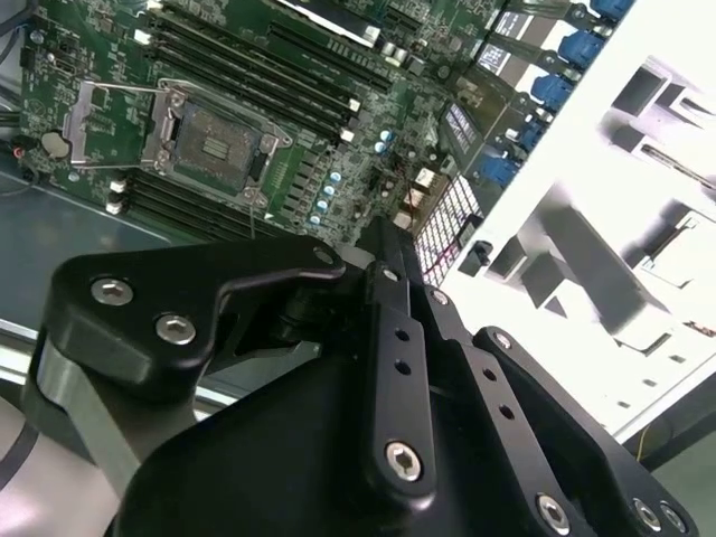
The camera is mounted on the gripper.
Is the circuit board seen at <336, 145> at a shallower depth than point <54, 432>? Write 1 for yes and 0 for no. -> 0
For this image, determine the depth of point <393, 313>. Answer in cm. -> 9.9 cm.
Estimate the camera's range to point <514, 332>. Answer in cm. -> 44.8 cm.
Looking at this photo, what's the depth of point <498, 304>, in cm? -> 43.1 cm.
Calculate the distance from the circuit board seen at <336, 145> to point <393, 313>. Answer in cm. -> 26.0 cm.
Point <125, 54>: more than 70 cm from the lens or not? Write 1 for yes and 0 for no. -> 0
